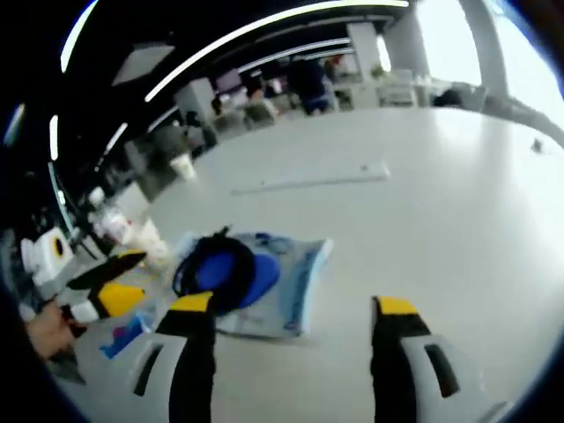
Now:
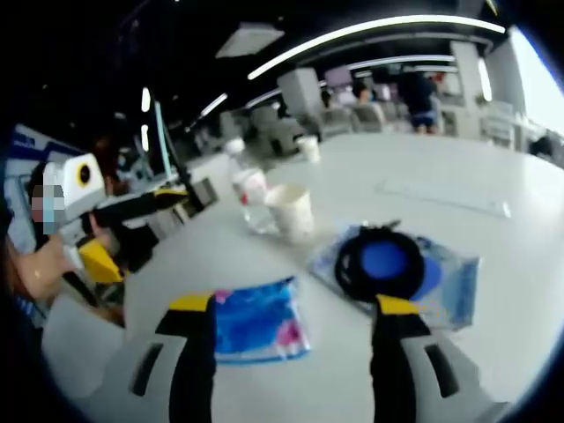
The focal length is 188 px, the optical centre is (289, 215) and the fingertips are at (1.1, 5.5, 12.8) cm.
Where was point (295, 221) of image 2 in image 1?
[146, 252]
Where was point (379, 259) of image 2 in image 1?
[213, 269]
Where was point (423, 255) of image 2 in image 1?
[256, 253]
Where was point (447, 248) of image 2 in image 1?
[286, 239]
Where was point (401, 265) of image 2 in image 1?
[229, 271]
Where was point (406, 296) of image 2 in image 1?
[234, 304]
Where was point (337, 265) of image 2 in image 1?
[173, 285]
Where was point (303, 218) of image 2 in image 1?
[152, 247]
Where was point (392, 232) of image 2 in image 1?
[225, 238]
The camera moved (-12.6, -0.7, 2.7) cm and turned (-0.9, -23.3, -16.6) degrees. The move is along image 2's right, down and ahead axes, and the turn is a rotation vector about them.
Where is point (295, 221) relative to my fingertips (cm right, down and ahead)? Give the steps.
Match in image 1: (146, 252)
Lens distortion: too large to triangulate
Depth by eye: about 26.3 cm
Right of the camera = (x - centre x) * depth / focal length = (295 - 289) * 26.3 / 188 = 0.8 cm
Down from the camera = (y - centre y) * depth / focal length = (221 - 215) * 26.3 / 188 = 0.8 cm
Offset = (right, down, depth) - fingertips = (0.8, 0.8, 26.3) - (1.1, 5.5, 12.8) = (-0.3, -4.7, 13.5) cm
Between the fingers? no
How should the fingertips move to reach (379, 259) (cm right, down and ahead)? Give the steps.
Match in image 1: (213, 269)
Lens distortion: too large to triangulate
Depth by eye: about 20.4 cm
Right of the camera: about 10.8 cm
Down from the camera: about 5.3 cm
Offset = (right, down, depth) - fingertips = (10.8, 5.3, 20.4) - (1.1, 5.5, 12.8) = (9.7, -0.2, 7.6) cm
Between the fingers? no
